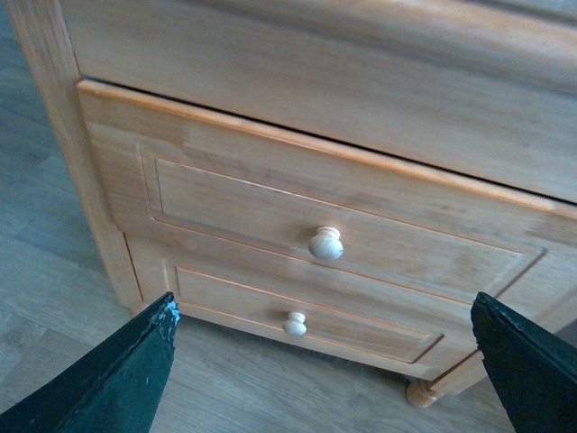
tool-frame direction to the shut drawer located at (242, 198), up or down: Down.
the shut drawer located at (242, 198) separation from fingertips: 17.4 cm.
